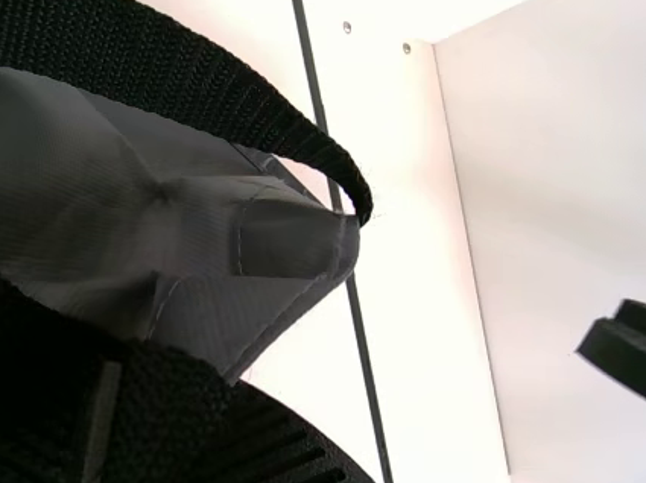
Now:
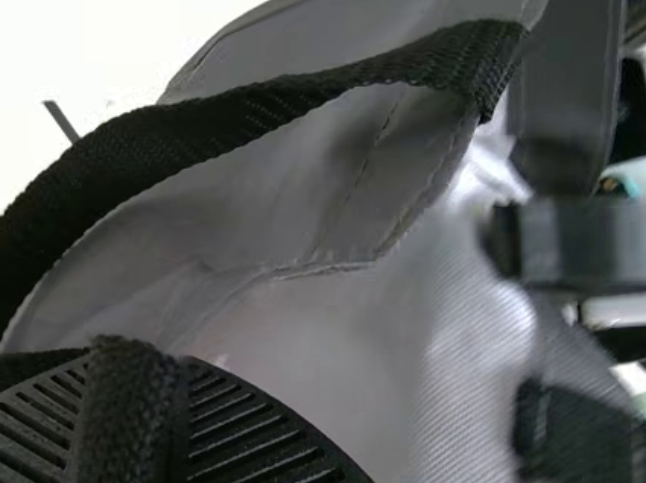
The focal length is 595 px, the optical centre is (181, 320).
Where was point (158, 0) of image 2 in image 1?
out of view
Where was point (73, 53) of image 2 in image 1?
out of view
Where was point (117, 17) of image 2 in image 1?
out of view
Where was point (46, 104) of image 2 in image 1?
out of view
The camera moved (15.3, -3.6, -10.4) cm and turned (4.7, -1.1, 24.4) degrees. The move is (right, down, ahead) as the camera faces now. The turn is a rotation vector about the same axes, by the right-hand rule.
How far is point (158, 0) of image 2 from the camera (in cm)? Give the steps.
Same point in image 1: out of view, so can't triangulate
Estimated depth: about 69.0 cm
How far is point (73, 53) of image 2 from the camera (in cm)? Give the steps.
Same point in image 1: out of view, so can't triangulate
Estimated depth: about 68.0 cm
